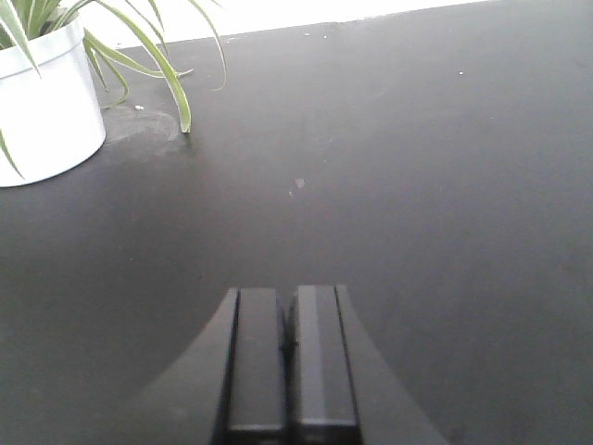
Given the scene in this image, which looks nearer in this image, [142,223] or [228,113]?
[142,223]

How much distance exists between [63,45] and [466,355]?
1.370ft

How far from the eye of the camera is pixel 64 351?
28.7 centimetres

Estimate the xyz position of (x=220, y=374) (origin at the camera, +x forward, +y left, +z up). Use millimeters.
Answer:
(84, 12, -31)

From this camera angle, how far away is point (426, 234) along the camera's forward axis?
32.9 centimetres

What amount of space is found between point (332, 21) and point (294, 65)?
0.200m

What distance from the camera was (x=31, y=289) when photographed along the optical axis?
0.338 metres

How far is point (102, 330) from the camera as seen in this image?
0.977 feet

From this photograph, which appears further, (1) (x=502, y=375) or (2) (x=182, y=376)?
(1) (x=502, y=375)

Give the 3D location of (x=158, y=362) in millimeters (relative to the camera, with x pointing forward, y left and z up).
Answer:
(271, 77, -94)

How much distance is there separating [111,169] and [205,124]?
11.7 cm

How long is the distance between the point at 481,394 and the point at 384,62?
471mm

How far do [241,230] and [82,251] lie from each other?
0.128m

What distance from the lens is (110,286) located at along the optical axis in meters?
0.330

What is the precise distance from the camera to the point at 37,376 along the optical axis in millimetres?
274

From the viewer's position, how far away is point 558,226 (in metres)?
0.318

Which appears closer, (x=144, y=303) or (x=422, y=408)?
(x=422, y=408)

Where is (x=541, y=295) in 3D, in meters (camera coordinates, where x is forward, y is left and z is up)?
(0.274, -0.150, -0.054)

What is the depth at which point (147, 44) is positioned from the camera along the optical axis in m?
0.515

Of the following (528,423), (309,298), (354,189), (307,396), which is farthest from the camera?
(354,189)

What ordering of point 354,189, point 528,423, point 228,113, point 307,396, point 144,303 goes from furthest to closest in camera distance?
point 228,113
point 354,189
point 144,303
point 528,423
point 307,396

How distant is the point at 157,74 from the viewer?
670mm

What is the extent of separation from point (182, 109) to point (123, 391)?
13.53 inches
